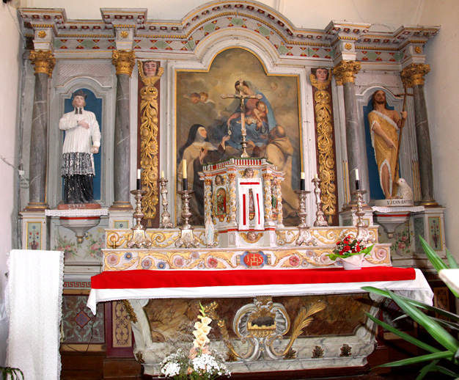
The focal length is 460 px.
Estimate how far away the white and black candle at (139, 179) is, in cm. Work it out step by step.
Endpoints: (139, 168), (139, 190)
Physical size ≈ 29.0 cm
Size in the image = 190 - 168 = 22 px
Depth = focal length × physical size / size in the image = 460 × 29.0 / 22 = 606.4 cm
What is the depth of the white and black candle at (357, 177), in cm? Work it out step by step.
Endpoints: (357, 168), (357, 190)
Physical size ≈ 30.5 cm
Size in the image = 190 - 168 = 22 px
Depth = focal length × physical size / size in the image = 460 × 30.5 / 22 = 637.7 cm
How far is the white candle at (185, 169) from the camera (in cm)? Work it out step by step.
Endpoints: (184, 159), (184, 179)
Physical size ≈ 27.2 cm
Size in the image = 179 - 159 = 20 px
Depth = focal length × physical size / size in the image = 460 × 27.2 / 20 = 625.6 cm
